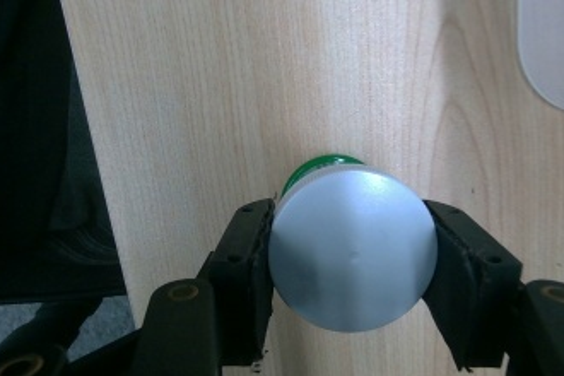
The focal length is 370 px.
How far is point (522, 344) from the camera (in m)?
0.068
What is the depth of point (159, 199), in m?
0.142
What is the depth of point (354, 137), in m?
0.139
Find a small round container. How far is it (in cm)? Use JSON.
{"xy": [352, 240], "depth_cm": 8.4}
